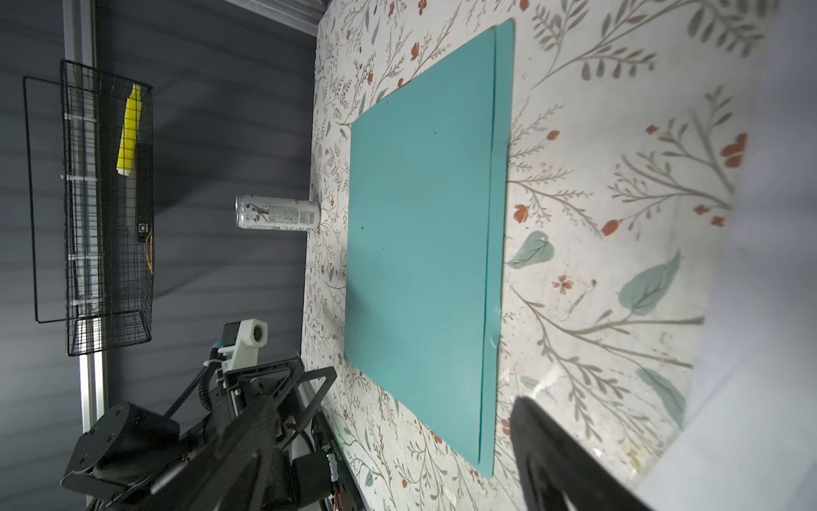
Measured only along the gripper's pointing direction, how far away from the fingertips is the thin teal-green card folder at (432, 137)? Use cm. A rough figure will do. 22 centimetres
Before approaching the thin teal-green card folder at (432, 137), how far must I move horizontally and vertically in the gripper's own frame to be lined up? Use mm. Right: 39 millimetres and up: 54 millimetres
